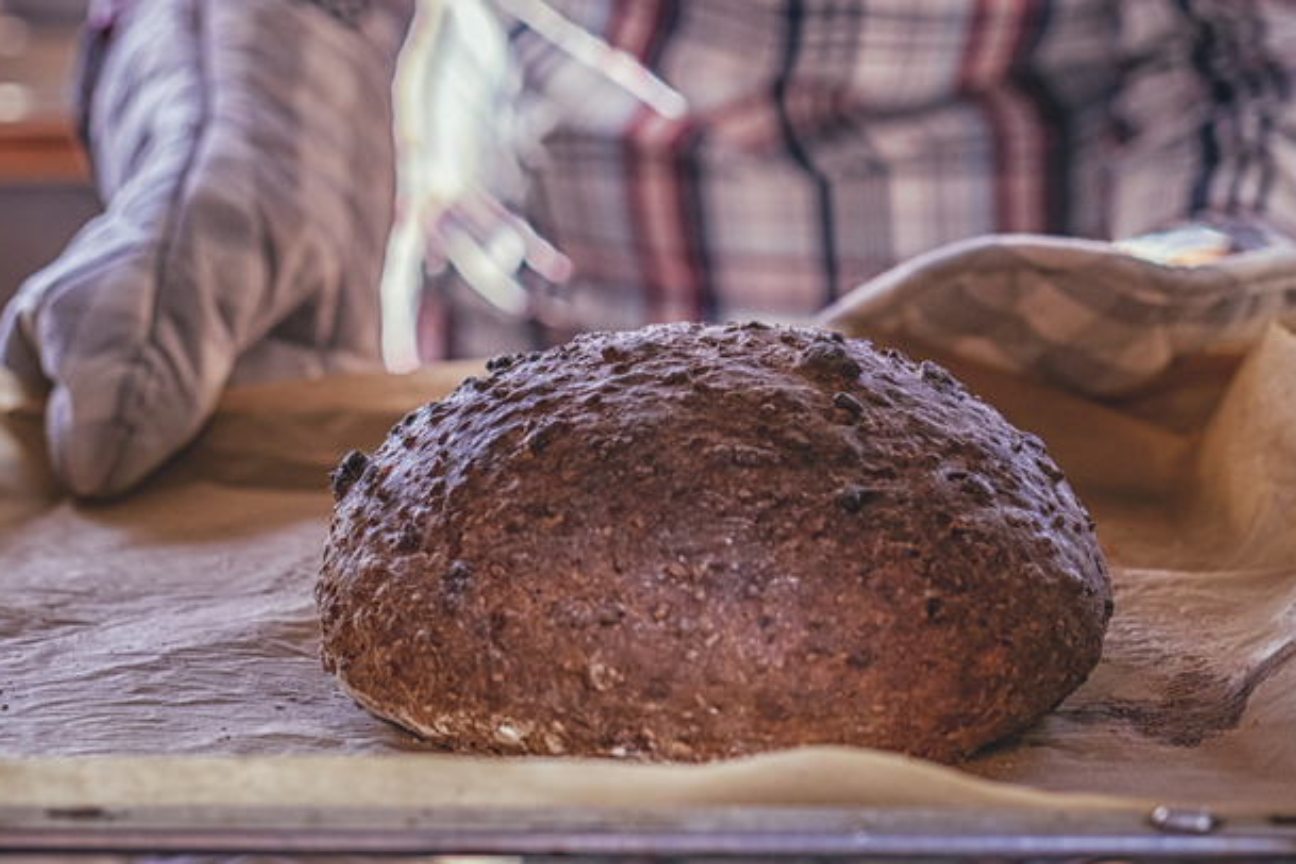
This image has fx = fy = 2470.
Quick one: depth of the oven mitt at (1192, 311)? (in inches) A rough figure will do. 35 in
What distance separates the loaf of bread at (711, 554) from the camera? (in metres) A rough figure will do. 0.69 m
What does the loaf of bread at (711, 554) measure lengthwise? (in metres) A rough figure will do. 0.22 m
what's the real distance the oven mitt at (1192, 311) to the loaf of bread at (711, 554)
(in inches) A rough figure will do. 11 in
